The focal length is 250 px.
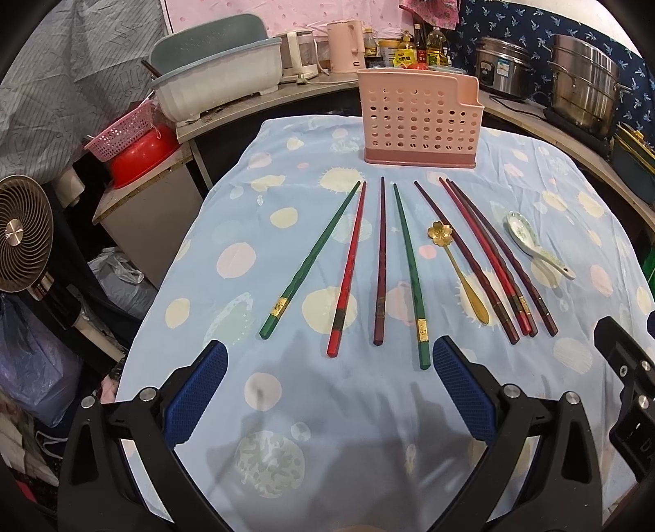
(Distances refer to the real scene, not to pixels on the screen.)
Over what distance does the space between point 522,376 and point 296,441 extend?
179 mm

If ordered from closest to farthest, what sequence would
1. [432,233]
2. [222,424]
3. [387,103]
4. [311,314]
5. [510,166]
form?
[222,424], [311,314], [432,233], [387,103], [510,166]

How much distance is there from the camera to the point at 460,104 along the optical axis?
0.26 metres

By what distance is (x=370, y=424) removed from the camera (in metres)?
0.14

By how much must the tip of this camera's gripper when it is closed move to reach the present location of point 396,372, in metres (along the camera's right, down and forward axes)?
(0.050, 0.043, 0.037)

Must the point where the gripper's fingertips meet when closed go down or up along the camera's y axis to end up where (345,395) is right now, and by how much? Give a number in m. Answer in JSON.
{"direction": "down", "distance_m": 0.056}

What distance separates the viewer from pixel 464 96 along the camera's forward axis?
28.9 cm

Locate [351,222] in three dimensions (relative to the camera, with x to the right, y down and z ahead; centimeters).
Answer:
(2.6, -4.8, 27.9)

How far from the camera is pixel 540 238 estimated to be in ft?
0.74

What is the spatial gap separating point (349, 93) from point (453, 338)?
0.90m

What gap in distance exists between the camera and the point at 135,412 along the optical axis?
0.05 metres

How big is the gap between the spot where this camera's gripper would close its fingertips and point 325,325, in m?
0.07

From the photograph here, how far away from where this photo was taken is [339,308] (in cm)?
20.7

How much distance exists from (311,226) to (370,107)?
19.5cm

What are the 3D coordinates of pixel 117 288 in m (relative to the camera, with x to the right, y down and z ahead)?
(-0.699, 0.076, 0.619)

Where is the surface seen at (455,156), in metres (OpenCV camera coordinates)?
(0.196, -0.169, 0.327)

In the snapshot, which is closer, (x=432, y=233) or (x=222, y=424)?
(x=222, y=424)

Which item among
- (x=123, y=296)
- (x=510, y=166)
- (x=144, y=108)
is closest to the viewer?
(x=510, y=166)

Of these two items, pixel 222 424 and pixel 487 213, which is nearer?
pixel 222 424

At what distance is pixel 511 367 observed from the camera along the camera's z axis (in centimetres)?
14.9

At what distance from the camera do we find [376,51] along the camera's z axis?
0.86 metres

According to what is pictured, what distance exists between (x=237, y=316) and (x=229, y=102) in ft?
2.44

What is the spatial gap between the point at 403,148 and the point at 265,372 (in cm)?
34.2

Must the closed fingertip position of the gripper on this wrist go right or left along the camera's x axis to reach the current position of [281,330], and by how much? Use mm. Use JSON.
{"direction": "left", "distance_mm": 38}

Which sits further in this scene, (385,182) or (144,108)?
(144,108)

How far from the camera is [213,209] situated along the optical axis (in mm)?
334

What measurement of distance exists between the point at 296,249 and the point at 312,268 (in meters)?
0.03
